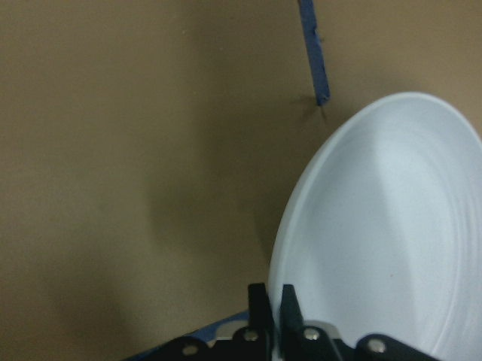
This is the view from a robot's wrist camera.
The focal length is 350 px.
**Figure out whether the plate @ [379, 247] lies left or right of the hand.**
Right.

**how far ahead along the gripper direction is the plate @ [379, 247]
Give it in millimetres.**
61 millimetres.

